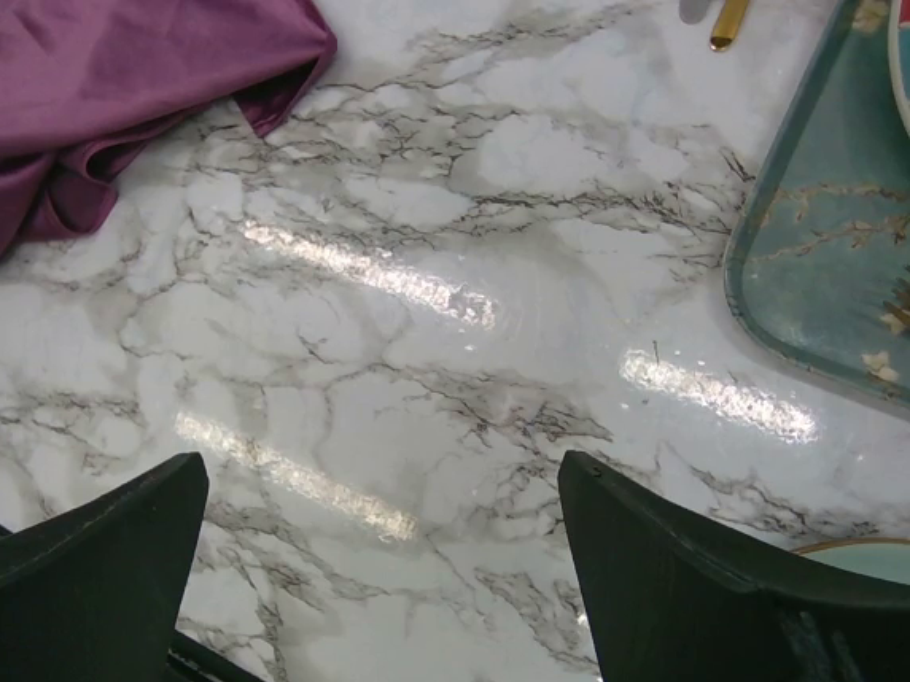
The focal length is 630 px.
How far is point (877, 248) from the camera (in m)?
0.284
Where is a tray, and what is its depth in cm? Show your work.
Pixel: (820, 250)
Edge pixels: (817, 48), (817, 372)
Apparent size = 372 - 48 = 324 px
Physical size ≈ 15.6 cm
Distance from the camera = focal length * physical size / apparent size = 630 * 15.6 / 324 = 30.3 cm
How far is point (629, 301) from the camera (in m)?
0.319
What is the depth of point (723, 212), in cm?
30.9
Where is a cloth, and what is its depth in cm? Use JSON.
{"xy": [45, 96], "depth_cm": 36.5}
